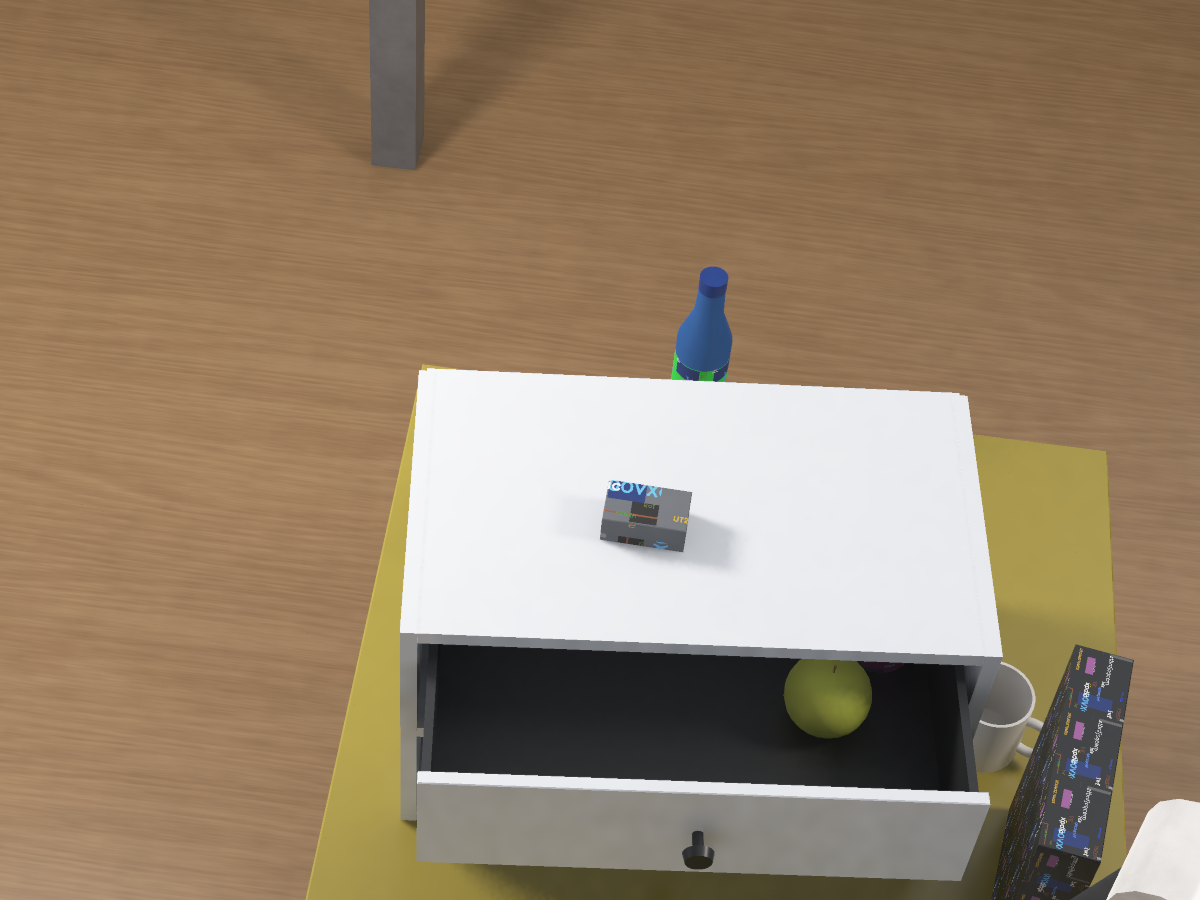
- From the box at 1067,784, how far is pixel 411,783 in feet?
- 2.0 ft
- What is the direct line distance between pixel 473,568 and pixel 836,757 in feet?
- 1.2 ft
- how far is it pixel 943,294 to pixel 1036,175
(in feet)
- 1.1 ft
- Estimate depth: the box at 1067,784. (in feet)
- 6.2 ft
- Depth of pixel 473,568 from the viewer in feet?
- 6.4 ft
